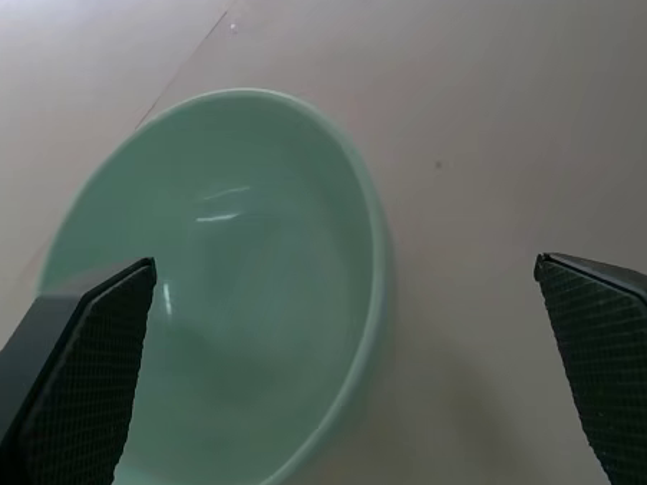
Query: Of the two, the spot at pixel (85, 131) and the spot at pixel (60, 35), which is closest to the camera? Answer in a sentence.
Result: I'd say the spot at pixel (85, 131).
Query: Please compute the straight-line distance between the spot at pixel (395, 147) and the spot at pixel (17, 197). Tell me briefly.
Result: Estimated: 0.239 meters.
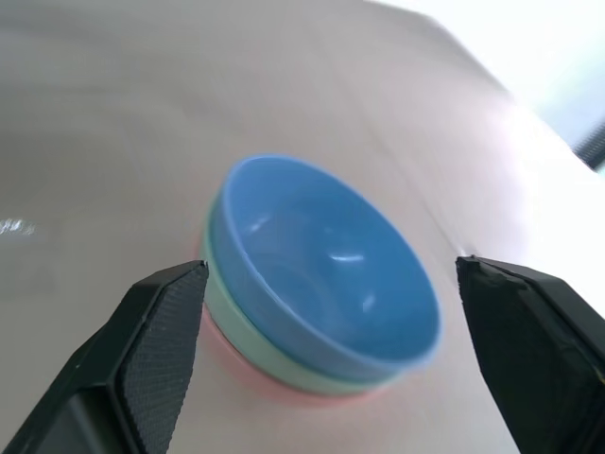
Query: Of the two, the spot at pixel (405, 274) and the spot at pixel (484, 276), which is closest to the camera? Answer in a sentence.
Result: I'd say the spot at pixel (484, 276).
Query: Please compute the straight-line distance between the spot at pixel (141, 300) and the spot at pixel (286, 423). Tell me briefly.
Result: Estimated: 0.159 meters.
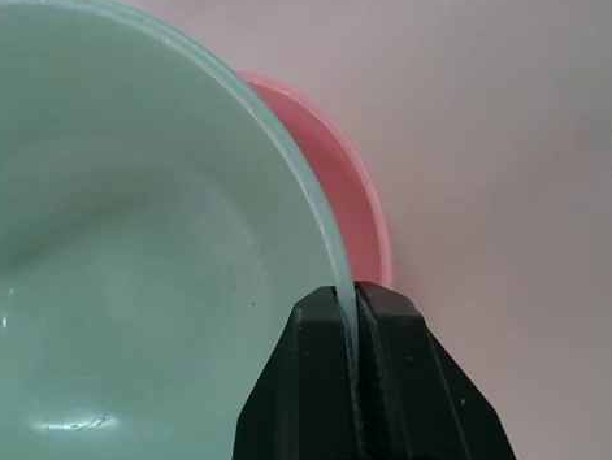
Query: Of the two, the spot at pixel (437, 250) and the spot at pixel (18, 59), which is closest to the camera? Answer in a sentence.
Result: I'd say the spot at pixel (18, 59).
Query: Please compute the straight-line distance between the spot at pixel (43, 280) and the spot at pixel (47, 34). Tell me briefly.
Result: Estimated: 0.071 meters.
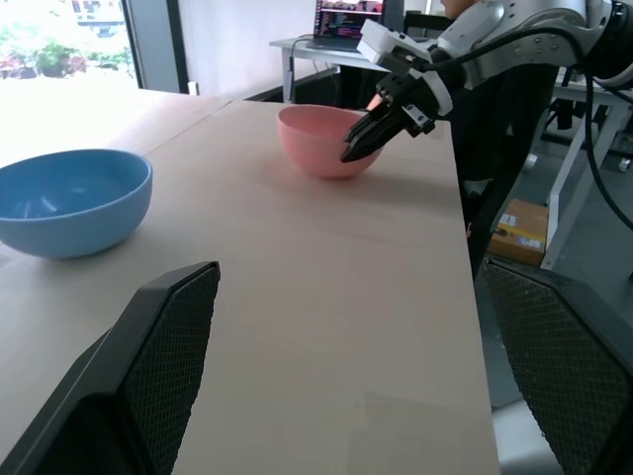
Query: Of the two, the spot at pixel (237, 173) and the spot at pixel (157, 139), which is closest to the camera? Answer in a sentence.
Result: I'd say the spot at pixel (237, 173).
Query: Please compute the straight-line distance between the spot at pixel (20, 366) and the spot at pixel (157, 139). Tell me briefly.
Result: Estimated: 0.393 meters.
